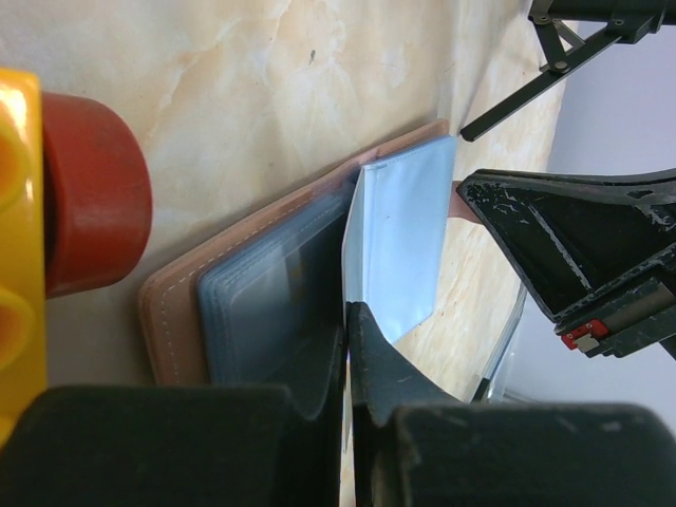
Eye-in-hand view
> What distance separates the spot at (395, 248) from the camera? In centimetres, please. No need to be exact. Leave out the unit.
19
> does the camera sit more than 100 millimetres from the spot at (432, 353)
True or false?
true
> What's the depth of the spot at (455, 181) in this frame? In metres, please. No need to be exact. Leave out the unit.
0.26
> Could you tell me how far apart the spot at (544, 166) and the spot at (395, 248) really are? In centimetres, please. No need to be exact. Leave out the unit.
43
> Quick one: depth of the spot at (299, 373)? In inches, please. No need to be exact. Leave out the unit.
4
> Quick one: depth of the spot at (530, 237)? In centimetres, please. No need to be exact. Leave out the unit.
21
